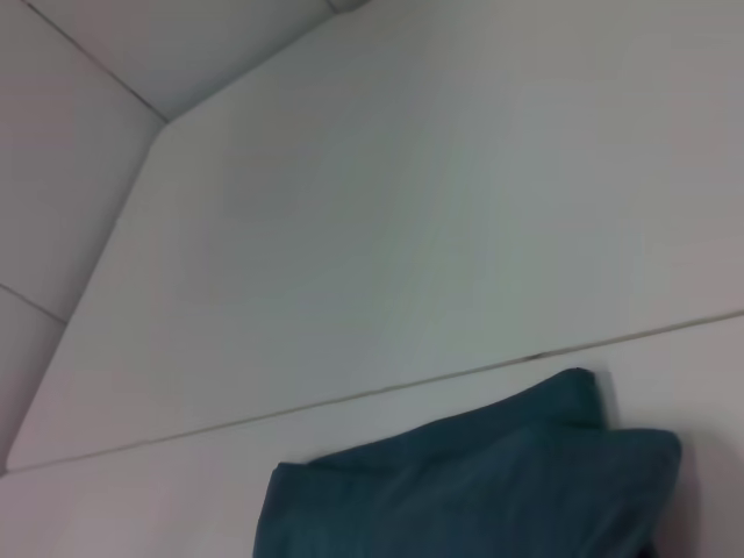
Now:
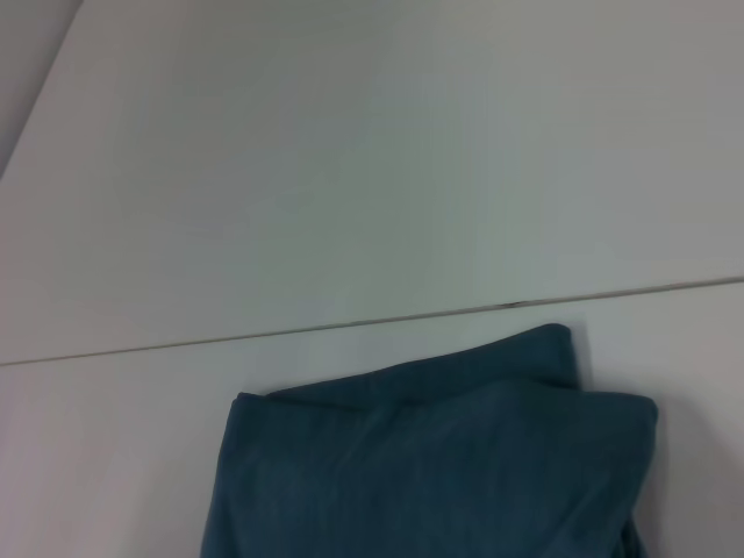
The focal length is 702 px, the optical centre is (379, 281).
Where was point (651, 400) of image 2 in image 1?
[673, 433]
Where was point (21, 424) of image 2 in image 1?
[83, 509]
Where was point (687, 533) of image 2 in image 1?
out of view
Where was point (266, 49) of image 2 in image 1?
[315, 149]
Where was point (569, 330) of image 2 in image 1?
[592, 374]
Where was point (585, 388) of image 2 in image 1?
[610, 427]
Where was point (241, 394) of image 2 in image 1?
[280, 464]
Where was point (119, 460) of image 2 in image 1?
[167, 538]
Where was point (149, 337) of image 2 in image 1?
[201, 417]
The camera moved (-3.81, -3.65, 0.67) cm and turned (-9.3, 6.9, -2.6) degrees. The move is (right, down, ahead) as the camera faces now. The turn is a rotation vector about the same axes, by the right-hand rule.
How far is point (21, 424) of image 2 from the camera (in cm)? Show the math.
Match in image 1: (83, 509)
Lens distortion: small
With the camera's turn undone = (83, 509) rotated by (9.3, -6.9, 2.6) degrees = (-17, 382)
Disparity in y = 382 - 424 = -42 px
Pixels from centre = 382 - 281 = 101 px
Depth = (focal length × move down - pixels from centre × move ahead) / disparity = (702 × (-3.65) - 101 × 0.67) / (-42) = (-2562.3 - 67.67) / (-42) = -2629.97 / (-42) = 62.6 cm
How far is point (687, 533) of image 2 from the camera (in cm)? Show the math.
Match in image 1: out of view, so can't triangulate
Depth ≈ 31.8 cm
